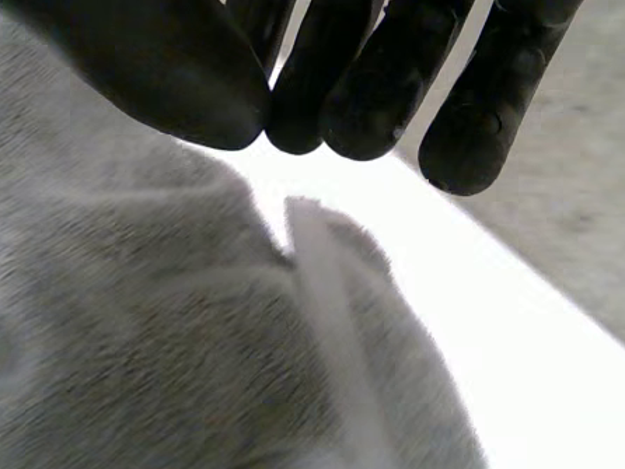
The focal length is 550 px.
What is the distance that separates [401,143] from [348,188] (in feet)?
0.64

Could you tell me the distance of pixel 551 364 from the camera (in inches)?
19.04

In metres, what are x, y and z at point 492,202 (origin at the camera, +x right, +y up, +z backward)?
(0.211, 0.039, -0.656)

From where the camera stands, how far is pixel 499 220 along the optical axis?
65.5 cm

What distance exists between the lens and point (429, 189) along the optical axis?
66.2 centimetres

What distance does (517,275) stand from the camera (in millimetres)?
602

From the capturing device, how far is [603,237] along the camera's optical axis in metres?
0.60

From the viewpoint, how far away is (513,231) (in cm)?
64.9

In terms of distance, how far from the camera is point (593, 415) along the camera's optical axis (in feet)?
1.49

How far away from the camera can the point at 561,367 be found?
488 mm

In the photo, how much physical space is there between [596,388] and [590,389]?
0.01 meters

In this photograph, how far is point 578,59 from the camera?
58.7cm

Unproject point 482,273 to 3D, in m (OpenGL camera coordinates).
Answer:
(0.167, -0.038, -0.554)

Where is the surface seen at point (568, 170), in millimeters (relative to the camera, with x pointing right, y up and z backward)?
(279, 71, -609)
